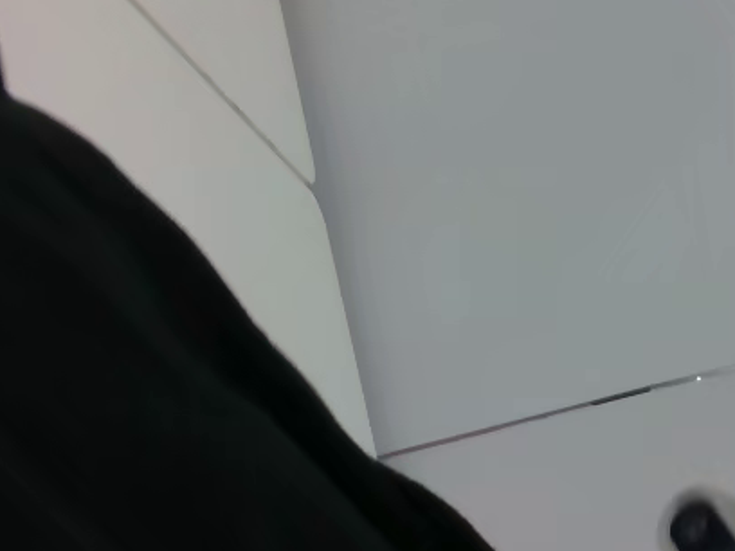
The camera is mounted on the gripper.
Along the camera's viewing axis, the pale counter at pixel (624, 182) is 800 millimetres out.
Along the camera's viewing axis, the spot at (523, 270) is 806 millimetres out.
Along the camera's viewing axis, the spot at (730, 287) is 769 millimetres out.
Along the camera's viewing axis, the spot at (656, 389) is 769 millimetres out.
Along the camera's viewing axis, the spot at (631, 514) is 761 millimetres out.
Along the camera's viewing axis, the spot at (249, 285) is 588 millimetres out.
The distance from the camera to the spot at (694, 460) is 756 millimetres.
The straight-line distance between the spot at (249, 285) and the pale counter at pixel (624, 182) is 338 millimetres.
